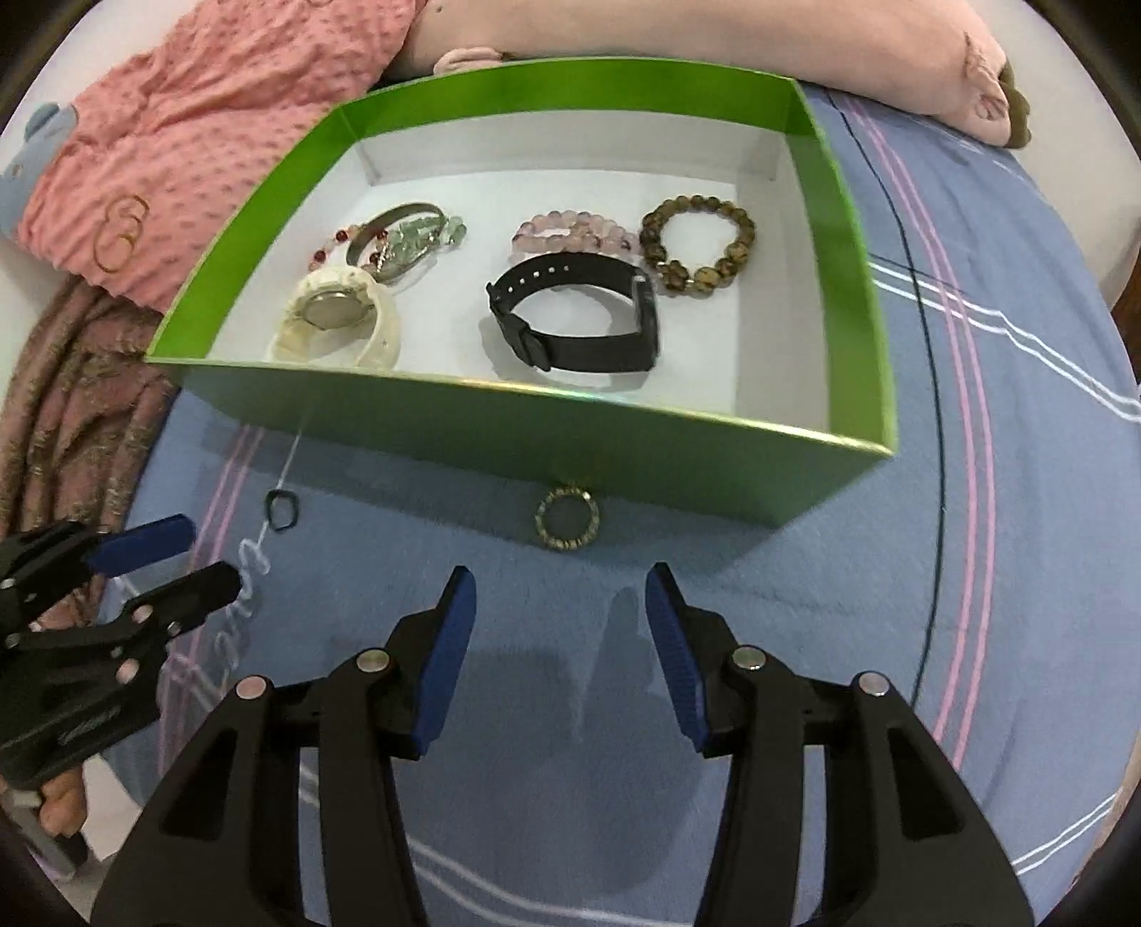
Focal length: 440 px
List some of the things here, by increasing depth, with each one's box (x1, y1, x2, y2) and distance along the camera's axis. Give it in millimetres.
1. black wristwatch: [487, 252, 659, 373]; 148 mm
2. green box: [149, 58, 897, 524]; 154 mm
3. brown beaded bracelet: [640, 195, 756, 295]; 173 mm
4. white wristwatch: [270, 266, 400, 369]; 178 mm
5. pink beaded bracelet: [512, 210, 640, 257]; 201 mm

